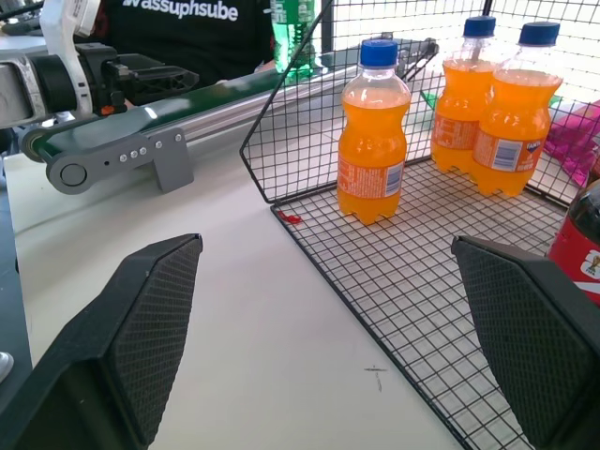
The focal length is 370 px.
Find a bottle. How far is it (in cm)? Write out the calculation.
Location: (376, 98)
Edge pixels: (366, 224), (380, 39)
Size in the image = sqrt((380 - 366)**2 + (224 - 39)**2) = 186 px
Actual size ~ 16.2 cm
Depth = focal length * actual size / size in the image = 370 * 16.2 / 186 = 32.2 cm
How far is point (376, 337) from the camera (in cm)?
25.8
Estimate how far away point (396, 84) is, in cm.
29.7
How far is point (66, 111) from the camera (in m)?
0.34
